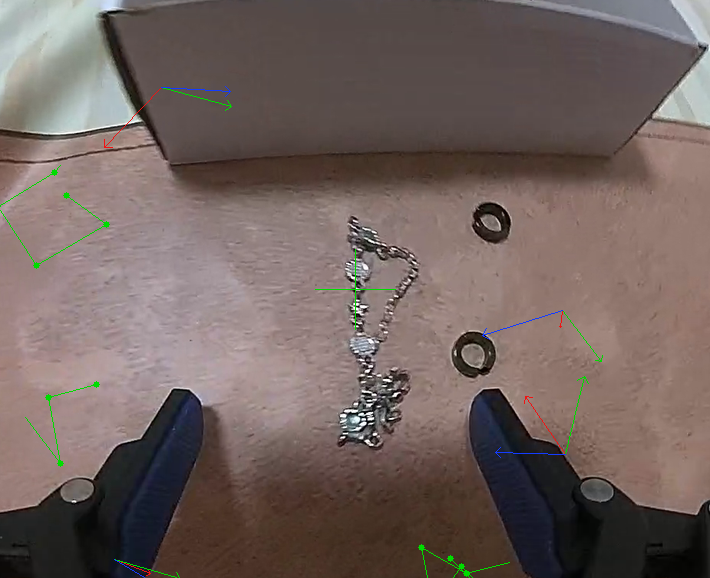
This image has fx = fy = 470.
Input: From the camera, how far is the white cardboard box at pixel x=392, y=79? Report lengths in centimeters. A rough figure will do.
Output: Roughly 12 centimeters.
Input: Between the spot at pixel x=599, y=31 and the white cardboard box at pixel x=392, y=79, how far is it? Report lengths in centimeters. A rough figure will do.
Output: Roughly 6 centimeters.
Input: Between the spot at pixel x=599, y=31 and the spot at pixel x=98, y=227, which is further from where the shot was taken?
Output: The spot at pixel x=98, y=227.
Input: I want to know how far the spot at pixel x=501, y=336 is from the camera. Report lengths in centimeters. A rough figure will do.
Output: Roughly 14 centimeters.
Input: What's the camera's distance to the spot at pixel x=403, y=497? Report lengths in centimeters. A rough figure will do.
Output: Roughly 12 centimeters.
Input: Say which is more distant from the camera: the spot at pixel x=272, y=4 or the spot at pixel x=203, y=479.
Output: The spot at pixel x=203, y=479.
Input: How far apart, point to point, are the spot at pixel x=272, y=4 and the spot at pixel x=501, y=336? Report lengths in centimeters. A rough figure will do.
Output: Roughly 11 centimeters.
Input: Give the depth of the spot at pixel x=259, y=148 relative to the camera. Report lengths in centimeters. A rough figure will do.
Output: Roughly 15 centimeters.
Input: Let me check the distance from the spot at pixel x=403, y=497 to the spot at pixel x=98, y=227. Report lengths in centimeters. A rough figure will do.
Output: Roughly 13 centimeters.
